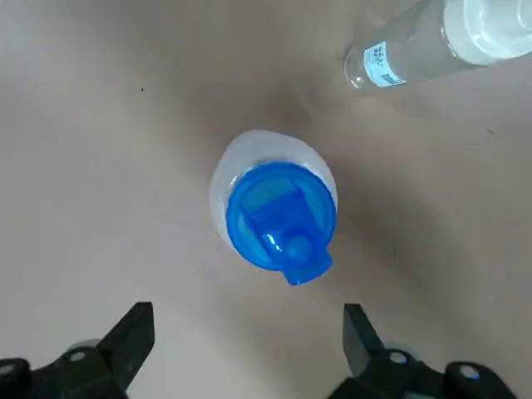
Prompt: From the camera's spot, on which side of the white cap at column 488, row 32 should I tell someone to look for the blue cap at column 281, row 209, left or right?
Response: Left.

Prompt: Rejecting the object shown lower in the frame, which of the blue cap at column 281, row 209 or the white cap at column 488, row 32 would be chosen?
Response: The white cap.

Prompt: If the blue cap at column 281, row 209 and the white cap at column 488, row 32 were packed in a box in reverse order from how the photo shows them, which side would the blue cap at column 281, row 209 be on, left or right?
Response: Right.

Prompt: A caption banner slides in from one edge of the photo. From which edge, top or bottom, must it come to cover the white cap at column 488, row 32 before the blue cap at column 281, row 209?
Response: Top.

